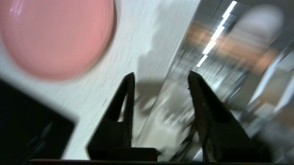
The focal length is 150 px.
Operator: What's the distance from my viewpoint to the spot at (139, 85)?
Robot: Looks like 8.9in.
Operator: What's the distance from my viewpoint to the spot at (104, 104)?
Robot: It's 9.3in away.
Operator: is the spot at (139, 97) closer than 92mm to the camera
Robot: no
